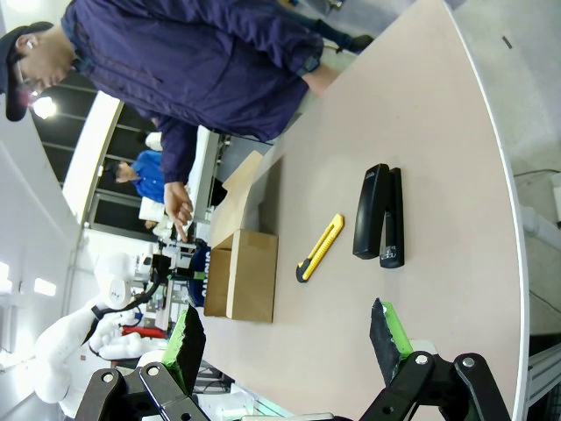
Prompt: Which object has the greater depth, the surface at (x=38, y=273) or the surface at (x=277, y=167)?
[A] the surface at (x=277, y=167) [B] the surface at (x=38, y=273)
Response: [B]

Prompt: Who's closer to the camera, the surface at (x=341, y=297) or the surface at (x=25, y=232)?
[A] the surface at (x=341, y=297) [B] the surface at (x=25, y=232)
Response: [A]

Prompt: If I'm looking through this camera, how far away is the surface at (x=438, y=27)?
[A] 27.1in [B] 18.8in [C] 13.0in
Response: [C]

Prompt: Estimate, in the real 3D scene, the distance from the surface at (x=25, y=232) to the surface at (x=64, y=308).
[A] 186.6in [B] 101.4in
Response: [B]

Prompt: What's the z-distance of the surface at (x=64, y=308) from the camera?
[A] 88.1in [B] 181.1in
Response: [B]

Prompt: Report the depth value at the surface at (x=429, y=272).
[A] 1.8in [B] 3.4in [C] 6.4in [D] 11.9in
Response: [D]

